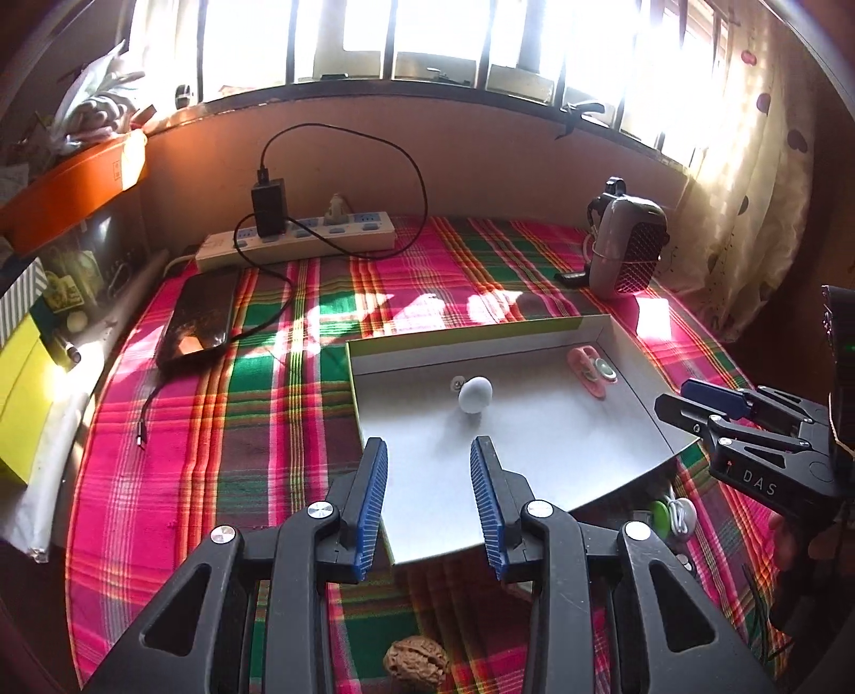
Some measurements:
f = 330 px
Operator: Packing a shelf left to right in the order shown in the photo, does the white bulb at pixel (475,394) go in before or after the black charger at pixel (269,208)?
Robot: after
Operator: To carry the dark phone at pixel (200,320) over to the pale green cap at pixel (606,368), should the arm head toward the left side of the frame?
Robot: no
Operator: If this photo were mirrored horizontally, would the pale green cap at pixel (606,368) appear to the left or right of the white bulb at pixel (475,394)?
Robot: left
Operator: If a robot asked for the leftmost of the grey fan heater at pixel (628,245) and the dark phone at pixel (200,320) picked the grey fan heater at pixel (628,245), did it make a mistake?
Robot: yes
